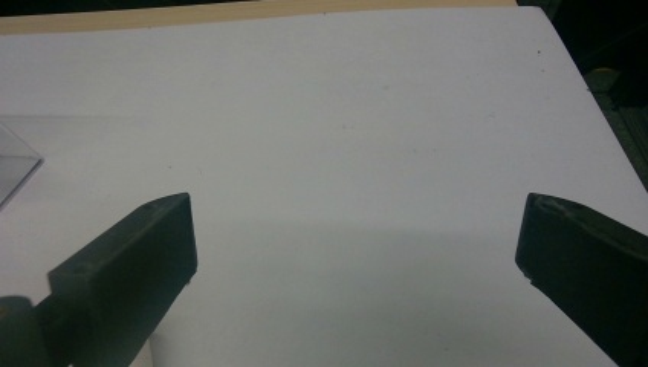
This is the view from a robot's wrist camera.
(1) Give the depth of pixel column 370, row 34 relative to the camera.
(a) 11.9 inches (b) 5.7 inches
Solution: a
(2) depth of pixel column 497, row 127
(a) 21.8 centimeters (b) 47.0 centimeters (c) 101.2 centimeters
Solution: a
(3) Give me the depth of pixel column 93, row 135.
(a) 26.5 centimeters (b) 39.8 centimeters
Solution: a
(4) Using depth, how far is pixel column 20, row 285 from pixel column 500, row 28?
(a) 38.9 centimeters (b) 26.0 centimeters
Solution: a
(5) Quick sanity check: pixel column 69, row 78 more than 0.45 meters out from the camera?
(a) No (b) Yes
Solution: a
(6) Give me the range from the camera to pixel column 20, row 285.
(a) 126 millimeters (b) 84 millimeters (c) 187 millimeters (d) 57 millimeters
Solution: c
